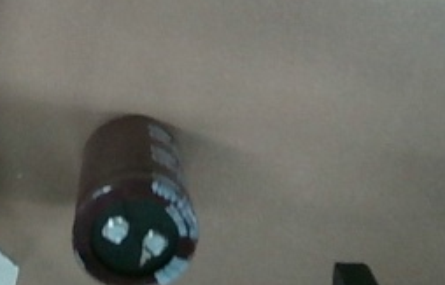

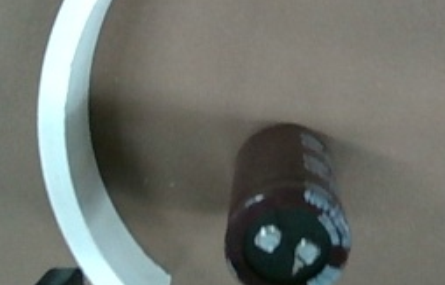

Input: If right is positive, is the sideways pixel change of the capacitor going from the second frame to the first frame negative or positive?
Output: negative
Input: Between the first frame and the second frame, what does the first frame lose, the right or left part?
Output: left
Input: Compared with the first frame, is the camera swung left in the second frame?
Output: yes
